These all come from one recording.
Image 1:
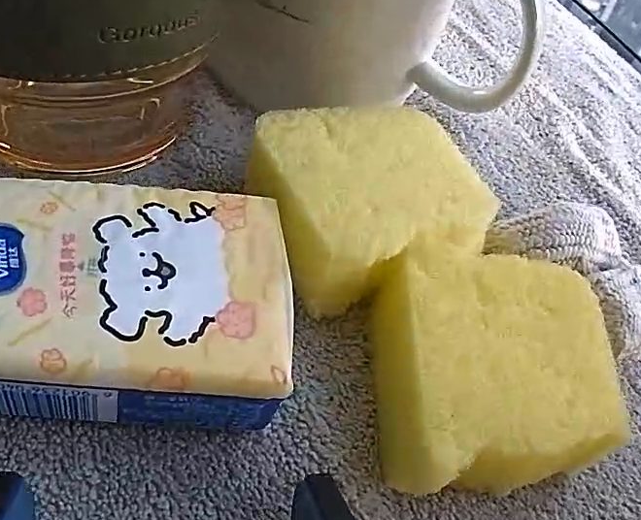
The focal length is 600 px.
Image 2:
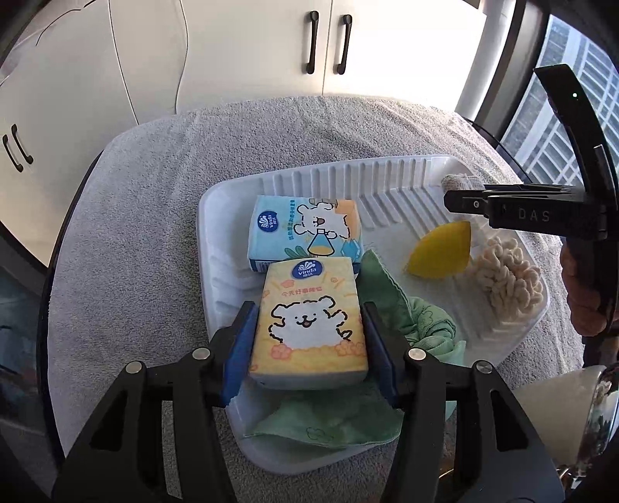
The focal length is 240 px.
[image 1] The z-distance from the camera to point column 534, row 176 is 23.6 centimetres.
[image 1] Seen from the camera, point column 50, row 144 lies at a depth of 15.9 centimetres.
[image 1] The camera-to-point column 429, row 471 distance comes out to 11.7 centimetres.
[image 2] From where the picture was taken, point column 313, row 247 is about 14.7 centimetres away.
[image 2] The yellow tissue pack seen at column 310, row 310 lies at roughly 10.9 centimetres from the camera.
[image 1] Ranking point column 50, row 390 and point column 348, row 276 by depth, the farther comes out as point column 348, row 276.
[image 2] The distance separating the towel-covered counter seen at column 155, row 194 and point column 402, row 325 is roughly 24.1 centimetres.
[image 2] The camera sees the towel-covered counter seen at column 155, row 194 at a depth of 20.2 centimetres.
